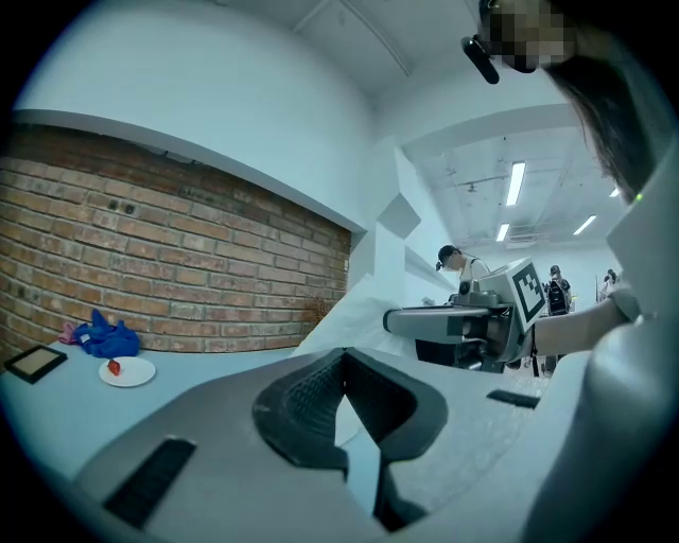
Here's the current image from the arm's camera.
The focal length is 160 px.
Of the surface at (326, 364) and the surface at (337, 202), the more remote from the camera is the surface at (337, 202).
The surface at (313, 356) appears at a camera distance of 9.7 cm.
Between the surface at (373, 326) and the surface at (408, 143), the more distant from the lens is the surface at (408, 143).
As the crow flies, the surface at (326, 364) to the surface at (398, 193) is 96.6 cm.
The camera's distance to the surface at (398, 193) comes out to 84.1 cm.
